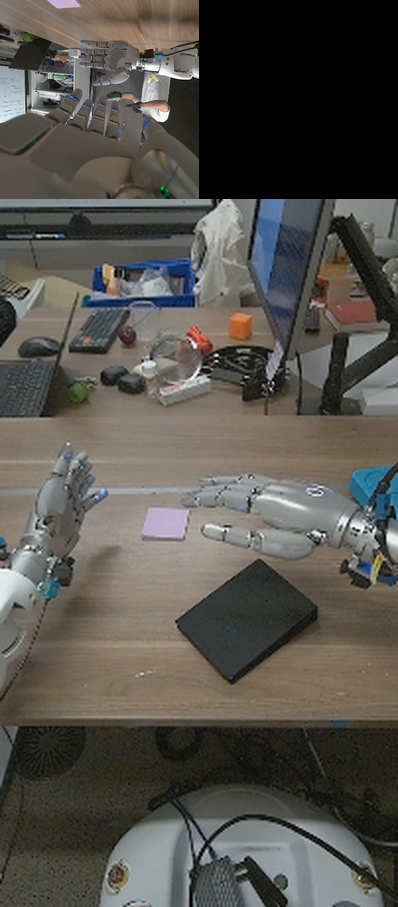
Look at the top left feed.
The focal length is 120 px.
Tell me the distance from the camera to the surface at (194, 28). Answer: 0.355 m
Camera-to-surface at (15, 66) range? Answer: 0.851 m
The surface at (171, 66): less than 0.2 m from camera? Answer: no
The surface at (81, 67) is how far from the camera? Answer: 1.948 m
Could you estimate how far the surface at (6, 90) is from the camera? Answer: 1.902 m
How far off is the surface at (130, 42) from whoever took this picture? Answer: 0.574 m
distance camera the surface at (10, 92) Answer: 1.945 m
How distant is the surface at (10, 92) from the surface at (194, 28)? Answer: 2.203 m
